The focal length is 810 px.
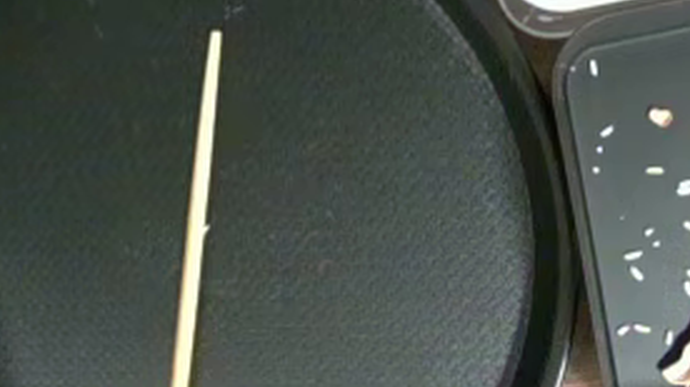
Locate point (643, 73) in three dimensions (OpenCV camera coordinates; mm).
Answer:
(121, -49, 329)

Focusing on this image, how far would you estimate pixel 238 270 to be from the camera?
1.197 feet

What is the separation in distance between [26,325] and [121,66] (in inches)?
5.25

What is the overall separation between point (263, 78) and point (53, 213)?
119 millimetres

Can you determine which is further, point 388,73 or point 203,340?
point 203,340

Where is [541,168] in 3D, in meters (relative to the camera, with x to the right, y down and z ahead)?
(0.080, -0.010, 0.331)

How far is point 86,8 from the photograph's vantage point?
36.2 centimetres

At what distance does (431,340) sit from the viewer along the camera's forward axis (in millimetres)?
354

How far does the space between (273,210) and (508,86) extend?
114 mm

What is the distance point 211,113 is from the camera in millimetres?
358

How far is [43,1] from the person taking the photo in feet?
1.196

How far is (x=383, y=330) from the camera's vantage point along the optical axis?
35.7 centimetres

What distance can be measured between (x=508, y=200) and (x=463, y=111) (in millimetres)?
42

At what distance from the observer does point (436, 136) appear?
0.344 meters

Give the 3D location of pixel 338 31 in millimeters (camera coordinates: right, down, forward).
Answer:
(-3, -69, 345)

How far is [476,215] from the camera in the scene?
0.345 meters

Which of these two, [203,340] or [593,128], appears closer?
[593,128]

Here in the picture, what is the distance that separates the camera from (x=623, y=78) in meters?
0.330

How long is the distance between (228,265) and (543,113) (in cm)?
15.2
